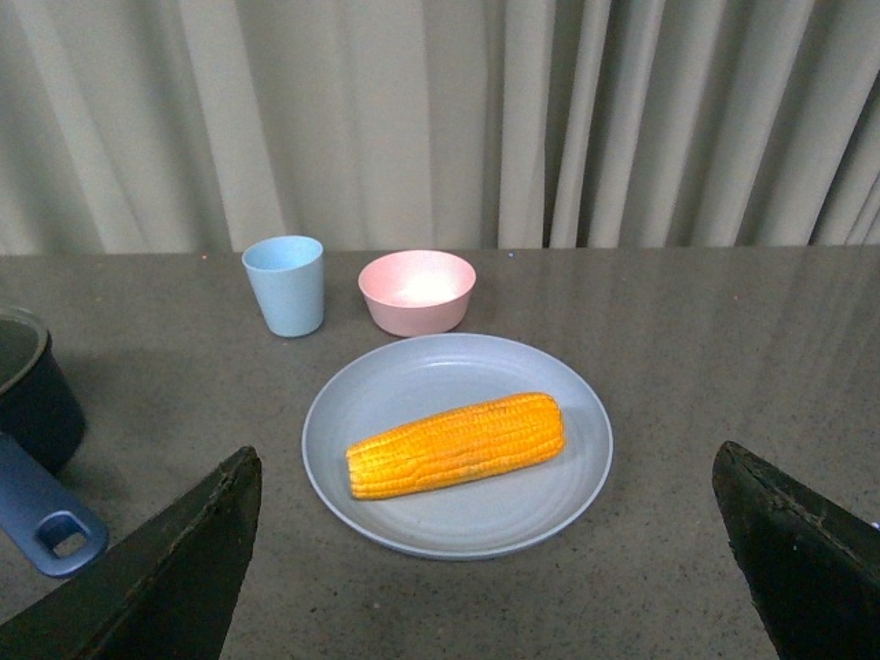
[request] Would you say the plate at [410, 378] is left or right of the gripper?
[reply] left
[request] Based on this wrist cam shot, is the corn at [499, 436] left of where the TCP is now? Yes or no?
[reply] no
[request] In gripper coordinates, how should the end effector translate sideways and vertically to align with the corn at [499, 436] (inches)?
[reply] right by 1.2 in, down by 6.9 in
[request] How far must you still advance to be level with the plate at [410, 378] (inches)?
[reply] 12.6 in
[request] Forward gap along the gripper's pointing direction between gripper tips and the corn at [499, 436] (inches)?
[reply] 8.3 in
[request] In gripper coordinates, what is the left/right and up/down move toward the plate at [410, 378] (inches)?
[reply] left by 1.4 in, down by 7.9 in
